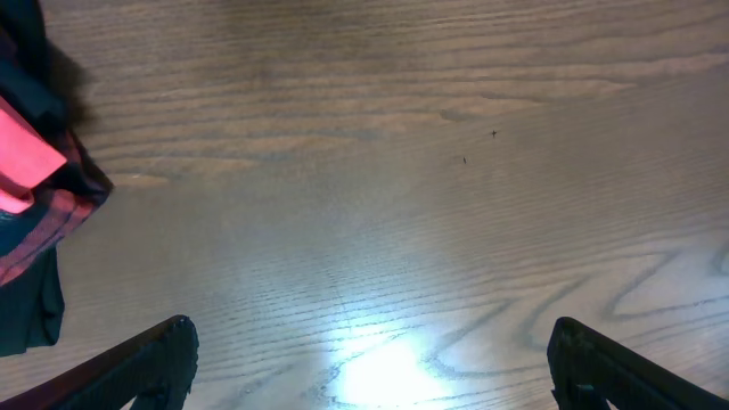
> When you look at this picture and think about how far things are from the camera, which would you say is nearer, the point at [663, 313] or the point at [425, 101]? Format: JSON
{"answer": "point at [425, 101]"}
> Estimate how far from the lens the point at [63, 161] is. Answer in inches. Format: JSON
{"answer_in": 9.4}
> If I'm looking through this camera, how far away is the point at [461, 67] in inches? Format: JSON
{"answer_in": 13.2}
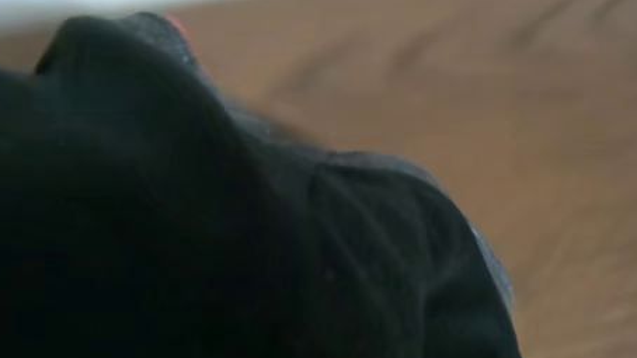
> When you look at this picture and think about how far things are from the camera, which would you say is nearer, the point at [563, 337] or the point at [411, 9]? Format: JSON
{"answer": "point at [563, 337]"}
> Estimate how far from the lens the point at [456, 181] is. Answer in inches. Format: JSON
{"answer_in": 12.6}
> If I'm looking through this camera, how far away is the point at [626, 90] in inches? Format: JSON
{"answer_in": 15.3}
